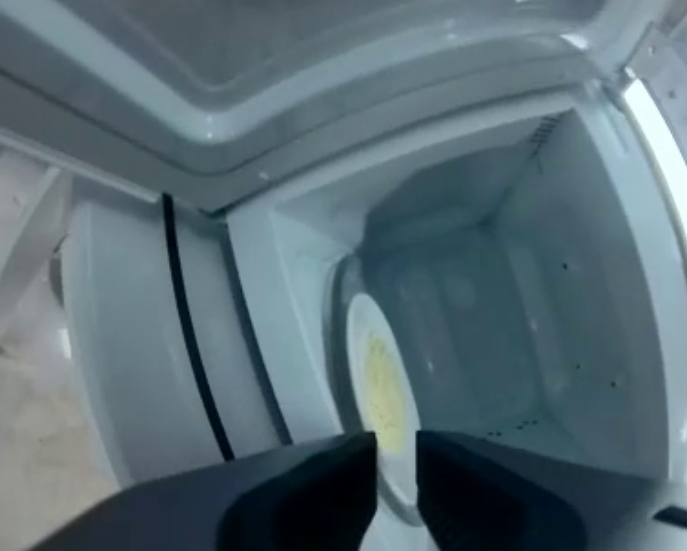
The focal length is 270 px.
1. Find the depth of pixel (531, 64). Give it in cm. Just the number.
7.5
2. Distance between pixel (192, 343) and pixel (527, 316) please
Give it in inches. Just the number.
13.0
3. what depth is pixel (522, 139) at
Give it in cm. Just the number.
12.8
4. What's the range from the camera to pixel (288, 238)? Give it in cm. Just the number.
15.0
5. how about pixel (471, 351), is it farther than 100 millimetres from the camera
yes
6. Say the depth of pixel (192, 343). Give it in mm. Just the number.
122
